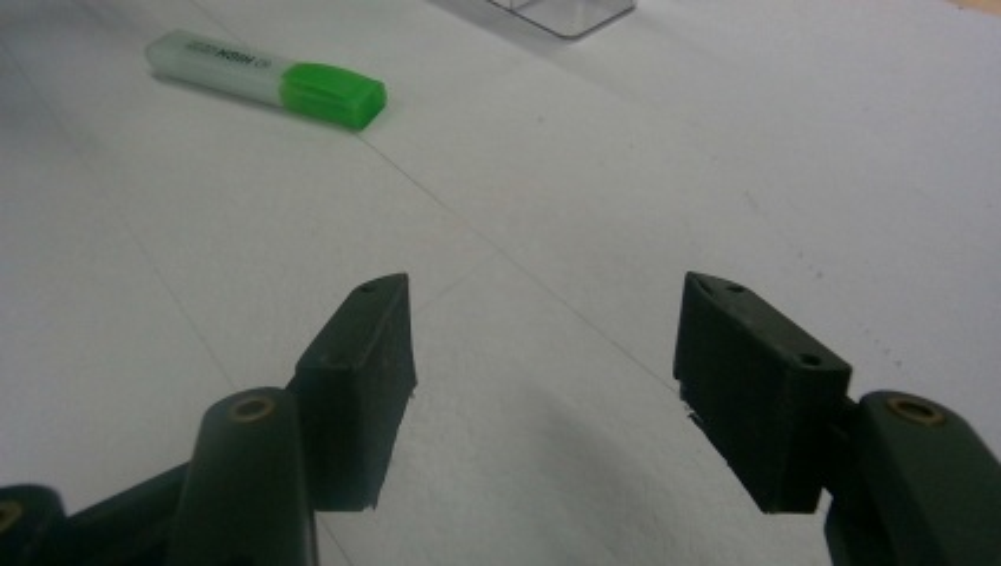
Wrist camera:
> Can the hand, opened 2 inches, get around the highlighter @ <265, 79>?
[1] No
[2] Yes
[2]
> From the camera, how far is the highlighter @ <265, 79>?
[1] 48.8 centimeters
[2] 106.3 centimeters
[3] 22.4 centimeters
[3]
